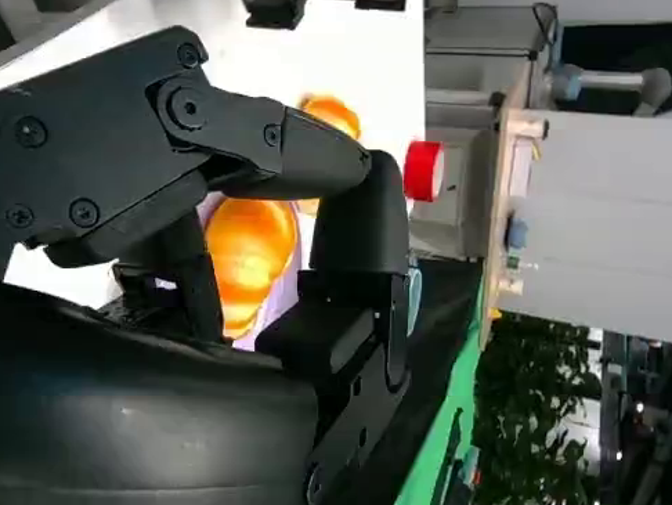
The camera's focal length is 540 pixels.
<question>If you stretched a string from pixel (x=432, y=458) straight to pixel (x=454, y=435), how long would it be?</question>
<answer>Best guess: 0.19 metres.</answer>
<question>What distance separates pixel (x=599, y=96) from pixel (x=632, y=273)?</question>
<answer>I get 0.86 metres.</answer>
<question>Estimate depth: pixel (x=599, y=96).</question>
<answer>Its depth is about 2.57 metres.</answer>
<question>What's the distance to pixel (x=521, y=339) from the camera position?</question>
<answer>Its depth is about 4.01 metres.</answer>
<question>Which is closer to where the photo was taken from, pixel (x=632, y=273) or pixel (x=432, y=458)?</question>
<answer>Looks like pixel (x=432, y=458).</answer>
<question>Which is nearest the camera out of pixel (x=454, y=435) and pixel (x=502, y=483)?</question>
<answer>The nearer one is pixel (x=454, y=435).</answer>
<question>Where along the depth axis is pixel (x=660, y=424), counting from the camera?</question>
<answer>Somewhere near 5.11 metres.</answer>
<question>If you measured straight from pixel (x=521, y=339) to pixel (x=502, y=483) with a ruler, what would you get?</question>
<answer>My estimate is 1.27 metres.</answer>
